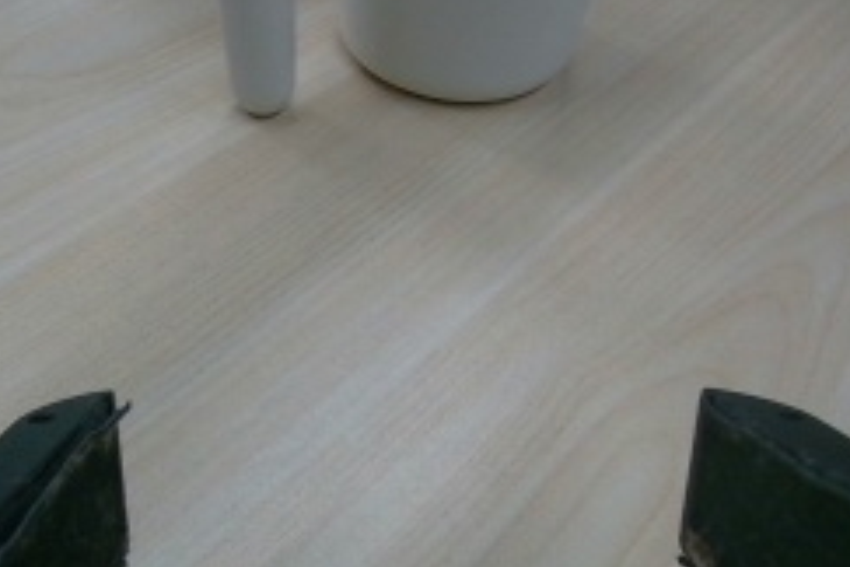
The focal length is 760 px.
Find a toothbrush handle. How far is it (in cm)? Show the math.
Pixel: (260, 36)
Opposite edges: (225, 38), (295, 38)
Apparent span = 295 - 225 = 70 px
Actual span: about 1.8 cm
Depth = focal length * actual span / apparent span = 760 * 1.8 / 70 = 19.5 cm
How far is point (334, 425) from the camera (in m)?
0.153
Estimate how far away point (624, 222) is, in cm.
19.2
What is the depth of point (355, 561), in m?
0.137
